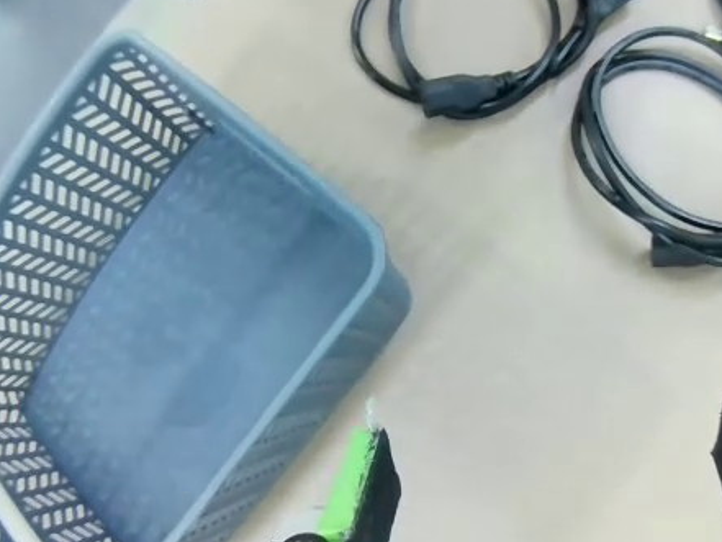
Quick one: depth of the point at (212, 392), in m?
The range from the camera to the point at (212, 392) is 0.387 metres.
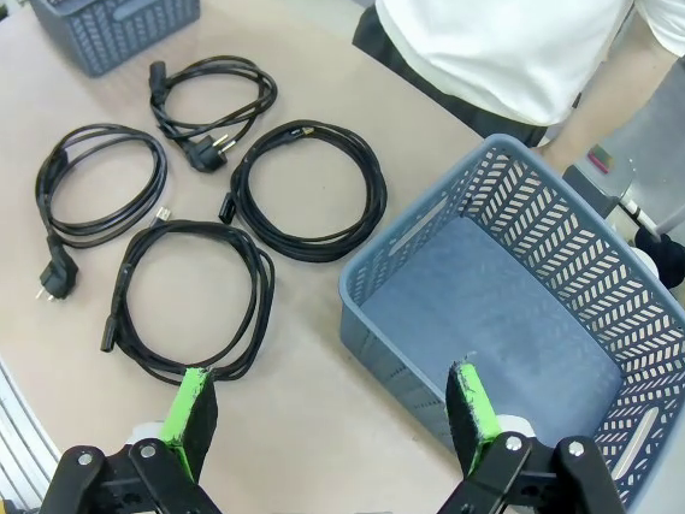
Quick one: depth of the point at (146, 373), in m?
The range from the camera to the point at (146, 373) is 0.371 metres.
